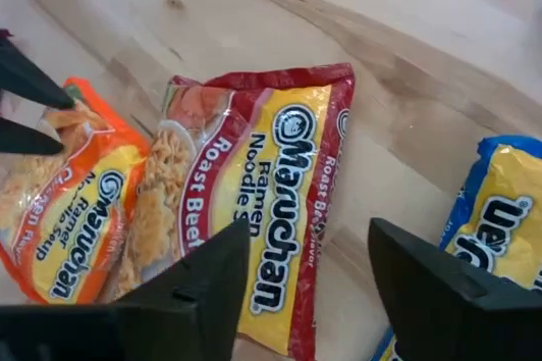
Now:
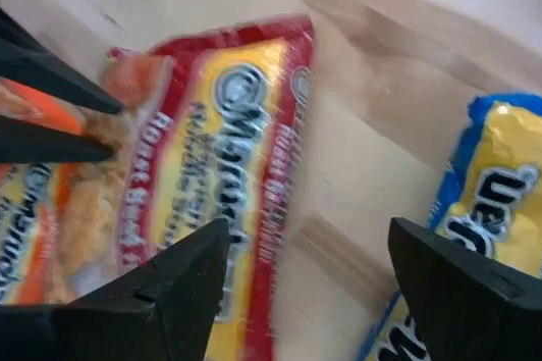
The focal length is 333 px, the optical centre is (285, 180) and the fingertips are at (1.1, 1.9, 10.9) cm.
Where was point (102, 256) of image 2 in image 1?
[170, 255]
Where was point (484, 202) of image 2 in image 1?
[488, 224]
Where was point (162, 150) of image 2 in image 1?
[221, 168]
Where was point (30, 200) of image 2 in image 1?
[103, 202]
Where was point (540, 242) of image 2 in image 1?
[533, 259]
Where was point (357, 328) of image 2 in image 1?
[376, 326]
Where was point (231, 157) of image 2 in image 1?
[288, 182]
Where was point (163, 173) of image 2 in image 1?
[222, 188]
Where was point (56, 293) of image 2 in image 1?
[129, 284]
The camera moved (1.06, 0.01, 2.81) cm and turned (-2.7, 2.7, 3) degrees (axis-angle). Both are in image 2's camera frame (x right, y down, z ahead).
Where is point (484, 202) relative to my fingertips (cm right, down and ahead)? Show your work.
Match in image 1: (488, 224)
Lens distortion: small
With the camera's turn undone = (488, 224) rotated by (2.7, -2.7, -3) degrees = (468, 197)
Parallax in x = 468 - 484 = -16 px
Pixels from centre = 468 - 285 = 183 px
Depth = (focal length · move right - pixels from centre · move ahead) / parallax = (333 · 1.06 - 183 · 2.81) / (-16) = (352.98 - 514.23) / (-16) = -161.25 / (-16) = 10.1 cm
Right of the camera = (x - centre x) · depth / focal length = (484 - 285) · 10.1 / 333 = 6.0 cm
Down from the camera = (y - centre y) · depth / focal length = (202 - 180) · 10.1 / 333 = 0.7 cm
From the fingertips = (right, down, depth) - fingertips = (6.0, 0.7, 10.1) - (1.1, 1.9, 10.9) = (4.9, -1.2, -0.8) cm
Between the fingers? no
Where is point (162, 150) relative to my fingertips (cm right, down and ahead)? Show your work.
Match in image 1: (221, 168)
Lens distortion: small
With the camera's turn undone = (221, 168) rotated by (2.7, -2.7, -3) degrees = (203, 156)
Parallax in x = 203 - 162 = 41 px
Pixels from centre = 203 - 285 = -82 px
Depth = (focal length · move right - pixels from centre · move ahead) / parallax = (333 · 1.06 - (-82) · 2.81) / 41 = (352.98 - (-230.42)) / 41 = 583.4 / 41 = 14.2 cm
Right of the camera = (x - centre x) · depth / focal length = (162 - 285) · 14.2 / 333 = -5.2 cm
Down from the camera = (y - centre y) · depth / focal length = (150 - 180) · 14.2 / 333 = -1.3 cm
From the fingertips = (right, down, depth) - fingertips = (-5.2, -1.3, 14.2) - (1.1, 1.9, 10.9) = (-6.3, -3.2, 3.3) cm
Between the fingers? no
